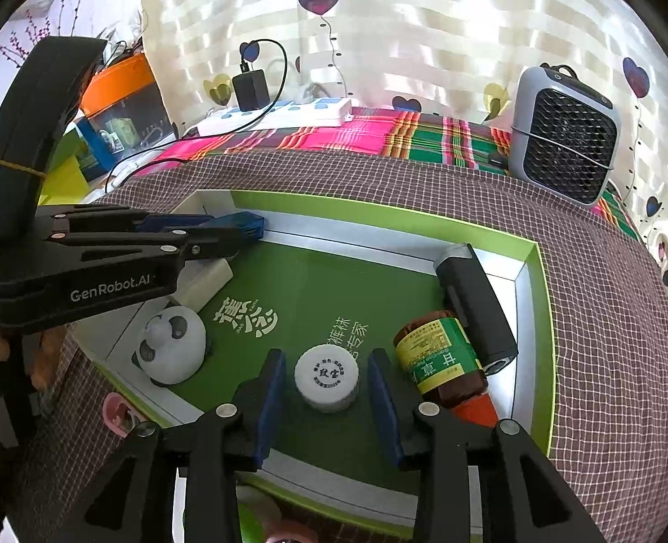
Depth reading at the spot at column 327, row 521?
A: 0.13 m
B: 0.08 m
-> B
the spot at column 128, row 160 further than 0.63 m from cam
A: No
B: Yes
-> A
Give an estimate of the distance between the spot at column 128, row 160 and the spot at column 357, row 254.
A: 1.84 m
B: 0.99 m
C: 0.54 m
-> C
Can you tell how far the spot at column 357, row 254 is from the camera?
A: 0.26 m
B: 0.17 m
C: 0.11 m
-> B
